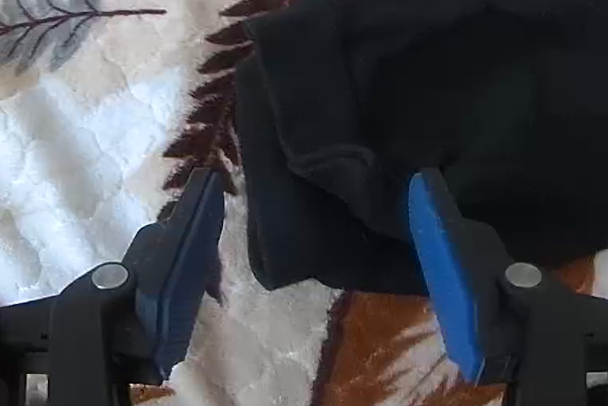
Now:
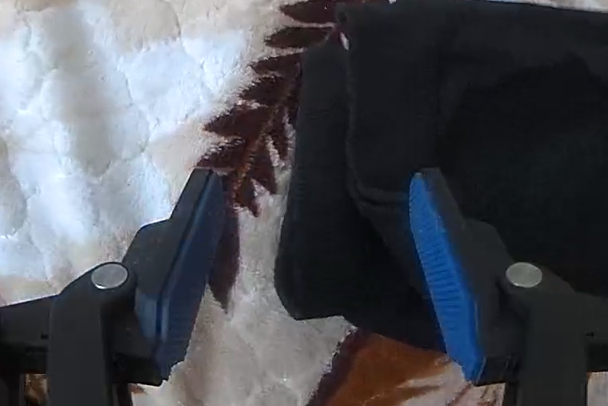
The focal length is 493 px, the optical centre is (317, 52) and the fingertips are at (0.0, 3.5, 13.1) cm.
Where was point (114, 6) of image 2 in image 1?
[69, 76]
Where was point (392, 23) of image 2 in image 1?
[290, 26]
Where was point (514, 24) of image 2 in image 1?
out of view
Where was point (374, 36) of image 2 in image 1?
[277, 41]
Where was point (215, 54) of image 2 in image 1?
[159, 93]
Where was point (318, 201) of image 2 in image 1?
[264, 190]
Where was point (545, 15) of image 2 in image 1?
out of view
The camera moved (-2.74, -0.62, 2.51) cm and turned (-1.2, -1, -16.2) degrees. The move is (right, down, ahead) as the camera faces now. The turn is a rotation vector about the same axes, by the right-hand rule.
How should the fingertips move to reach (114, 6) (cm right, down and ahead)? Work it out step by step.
Match in image 1: (69, 76)
Lens distortion: too large to triangulate
Depth ≈ 17.0 cm
Right of the camera ≈ -7.4 cm
Down from the camera ≈ -1.7 cm
From the fingertips = (right, down, depth) - fingertips = (-7.4, -1.7, 17.0) - (0.0, 3.5, 13.1) = (-7.4, -5.2, 3.9) cm
Would closing now pinch that exact spot? no
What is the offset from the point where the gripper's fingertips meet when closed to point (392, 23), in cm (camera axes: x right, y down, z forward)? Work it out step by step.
Match in image 1: (290, 26)
Lens distortion: small
Without the rotation = (290, 26) rotated by (1.2, 1, 16.2) degrees = (308, 10)
Disparity in x = 308 - 392 = -84 px
Pixels from centre = 308 - 317 = -9 px
Depth = (focal length × move right - pixels from centre × move ahead) / disparity = (493 × (-2.74) - (-9) × 2.51) / (-84) = (-1350.82 - (-22.59)) / (-84) = -1328.23 / (-84) = 15.8 cm
Right of the camera = (x - centre x) × depth / focal length = (392 - 317) × 15.8 / 493 = 2.4 cm
Down from the camera = (y - centre y) × depth / focal length = (23 - 52) × 15.8 / 493 = -0.9 cm
From the fingertips = (right, down, depth) - fingertips = (2.4, -0.9, 15.8) - (0.0, 3.5, 13.1) = (2.4, -4.4, 2.7) cm
Would closing now pinch that exact spot? no
